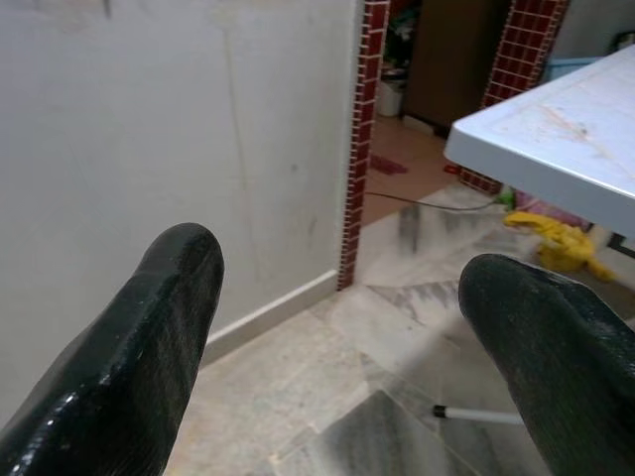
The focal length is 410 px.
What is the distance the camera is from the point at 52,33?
0.524 metres

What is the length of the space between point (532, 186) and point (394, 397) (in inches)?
27.46

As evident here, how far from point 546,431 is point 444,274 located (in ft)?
4.329

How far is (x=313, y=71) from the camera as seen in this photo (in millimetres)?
831

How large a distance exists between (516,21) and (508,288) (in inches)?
66.30

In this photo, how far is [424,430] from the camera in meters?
0.923

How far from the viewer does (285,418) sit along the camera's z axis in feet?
3.057

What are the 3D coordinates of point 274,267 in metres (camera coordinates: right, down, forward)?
(-0.114, 0.074, 1.038)

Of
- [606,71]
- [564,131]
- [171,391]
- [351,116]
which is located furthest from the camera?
[351,116]

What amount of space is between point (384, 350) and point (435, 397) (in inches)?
6.76

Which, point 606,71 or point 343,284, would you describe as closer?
point 606,71

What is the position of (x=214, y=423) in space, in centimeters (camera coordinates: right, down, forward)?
(-23.8, 42.4, 91.8)

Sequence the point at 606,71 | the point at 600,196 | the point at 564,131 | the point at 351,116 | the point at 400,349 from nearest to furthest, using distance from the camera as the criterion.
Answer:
the point at 600,196, the point at 564,131, the point at 606,71, the point at 351,116, the point at 400,349

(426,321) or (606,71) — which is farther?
(426,321)

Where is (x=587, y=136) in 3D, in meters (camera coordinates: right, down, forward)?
(0.333, -0.127, 0.493)

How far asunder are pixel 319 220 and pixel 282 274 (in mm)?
174

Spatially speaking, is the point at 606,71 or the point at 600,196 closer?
the point at 600,196

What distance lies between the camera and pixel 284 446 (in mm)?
885

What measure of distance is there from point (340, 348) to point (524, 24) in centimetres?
128.6

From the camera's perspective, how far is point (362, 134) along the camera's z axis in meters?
0.968

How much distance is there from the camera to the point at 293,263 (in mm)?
1078

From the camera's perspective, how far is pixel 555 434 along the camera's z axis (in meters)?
0.070

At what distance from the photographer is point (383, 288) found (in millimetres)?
1272
